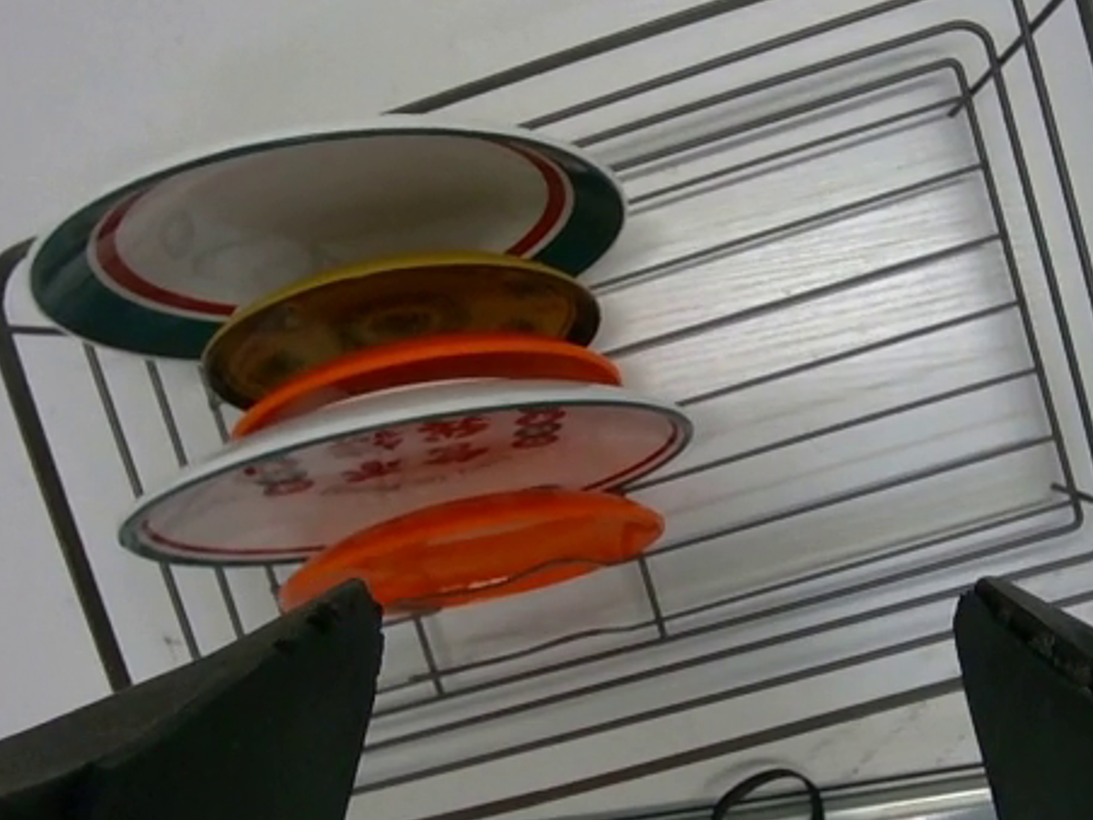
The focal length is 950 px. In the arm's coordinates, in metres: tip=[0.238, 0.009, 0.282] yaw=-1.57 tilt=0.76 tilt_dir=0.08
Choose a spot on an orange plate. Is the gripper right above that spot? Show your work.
Orange plate: pixel (516, 540)
Where the gripper would land: (717, 446)
Offset right in the picture ≈ -0.073 m
Offset up in the picture ≈ -0.028 m
Picture right, in the arm's axes = (cos(yaw), sin(yaw)) = (cos(-1.57), sin(-1.57)) = (0.001, -1.000)
Picture up, in the arm's axes = (-sin(yaw), cos(yaw)) = (1.000, 0.001)
Move = offset right * picture right + offset up * picture up = -0.073 * (0.001, -1.000) + (-0.028) * (1.000, 0.001) = (-0.028, 0.073) m
New position = tip + move = (0.238, 0.009) + (-0.028, 0.073) = (0.210, 0.082) m
Length of the move = sqrt((-0.028)^2 + 0.073^2) = 0.078 m
Lined up (within 0.02 m)? 0.078 >= 0.02, so no
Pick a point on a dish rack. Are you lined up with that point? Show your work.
Dish rack: pixel (883, 267)
Where the gripper would land: (717, 446)
Offset right in the picture ≈ 0.074 m
Offset up in the picture ≈ 0.081 m
Picture right, in the arm's axes = (cos(yaw), sin(yaw)) = (cos(-1.57), sin(-1.57)) = (0.001, -1.000)
Picture up, in the arm's axes = (-sin(yaw), cos(yaw)) = (1.000, 0.001)
Move = offset right * picture right + offset up * picture up = 0.074 * (0.001, -1.000) + 0.081 * (1.000, 0.001) = (0.081, -0.074) m
New position = tip + move = (0.238, 0.009) + (0.081, -0.074) = (0.319, -0.065) m
Length of the move = sqrt(0.081^2 + (-0.074)^2) = 0.110 m
Lined up (within 0.02 m)? 0.110 >= 0.02, so no
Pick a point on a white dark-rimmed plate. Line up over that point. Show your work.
White dark-rimmed plate: pixel (146, 267)
Where the gripper would land: (717, 446)
Offset right in the picture ≈ -0.189 m
Offset up in the picture ≈ 0.071 m
Picture right, in the arm's axes = (cos(yaw), sin(yaw)) = (cos(-1.57), sin(-1.57)) = (0.001, -1.000)
Picture up, in the arm's axes = (-sin(yaw), cos(yaw)) = (1.000, 0.001)
Move = offset right * picture right + offset up * picture up = -0.189 * (0.001, -1.000) + 0.071 * (1.000, 0.001) = (0.071, 0.189) m
New position = tip + move = (0.238, 0.009) + (0.071, 0.189) = (0.309, 0.198) m
Length of the move = sqrt(0.071^2 + 0.189^2) = 0.202 m
Lined up already (within 0.02 m)? 0.202 >= 0.02, so no
